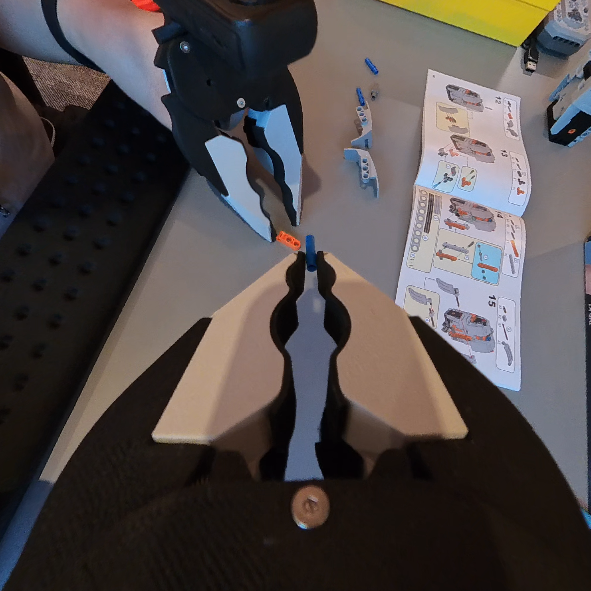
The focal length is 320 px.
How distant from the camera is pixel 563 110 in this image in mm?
347

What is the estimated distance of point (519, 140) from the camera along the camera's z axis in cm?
35.5

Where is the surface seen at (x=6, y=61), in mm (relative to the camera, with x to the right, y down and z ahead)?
(-402, -331, 469)

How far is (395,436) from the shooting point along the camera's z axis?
64mm

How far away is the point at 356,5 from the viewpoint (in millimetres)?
403

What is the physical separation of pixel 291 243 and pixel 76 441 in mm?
219

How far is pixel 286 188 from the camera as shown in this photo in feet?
0.892

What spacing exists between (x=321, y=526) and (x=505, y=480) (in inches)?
1.33

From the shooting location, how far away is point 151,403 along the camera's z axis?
0.244 feet

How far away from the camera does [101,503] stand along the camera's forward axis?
0.191 ft

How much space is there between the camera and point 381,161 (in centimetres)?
33.7

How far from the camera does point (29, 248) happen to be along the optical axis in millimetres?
256

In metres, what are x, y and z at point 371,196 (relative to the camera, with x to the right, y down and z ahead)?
(0.080, -0.103, 0.323)

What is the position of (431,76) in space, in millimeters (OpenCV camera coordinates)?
(171, -273, 378)
